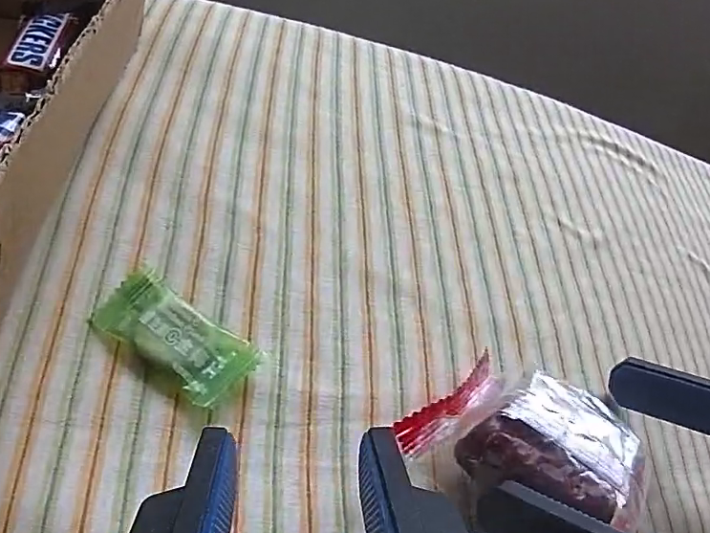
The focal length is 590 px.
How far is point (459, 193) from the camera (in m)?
0.234
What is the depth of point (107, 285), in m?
0.167
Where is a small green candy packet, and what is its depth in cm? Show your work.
Position in the image: (175, 346)
Edge pixels: (113, 291), (238, 387)
Span in pixels = √((238 - 113)² + (387 - 291)²) = 158 px
Real span ≈ 4.6 cm
Depth = focal length × real span / span in pixels = 590 × 4.6 / 158 = 17.2 cm
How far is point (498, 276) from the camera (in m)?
0.212
